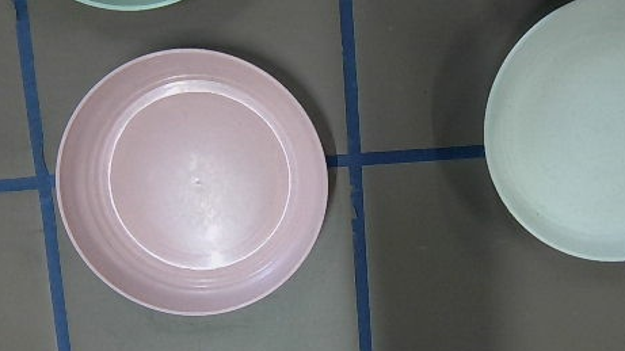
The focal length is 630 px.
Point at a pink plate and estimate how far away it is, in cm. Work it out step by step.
Position in the image: (193, 167)
Edge pixels: (57, 181), (326, 181)
Apparent size = 326 - 57 = 269 px
True size ≈ 20.3 cm
Depth = focal length * true size / apparent size = 630 * 20.3 / 269 = 47.5 cm
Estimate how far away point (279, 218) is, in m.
0.50
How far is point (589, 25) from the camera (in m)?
0.47
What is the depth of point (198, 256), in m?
0.50
